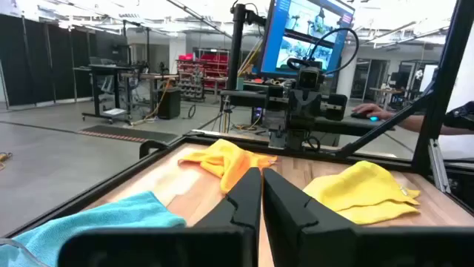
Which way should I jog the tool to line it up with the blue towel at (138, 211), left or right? left
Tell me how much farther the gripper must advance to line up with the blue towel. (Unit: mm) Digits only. 156
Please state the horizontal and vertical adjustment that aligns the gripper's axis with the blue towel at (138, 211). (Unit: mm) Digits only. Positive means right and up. [-139, -140]
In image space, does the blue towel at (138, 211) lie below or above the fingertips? below
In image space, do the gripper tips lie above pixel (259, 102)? no
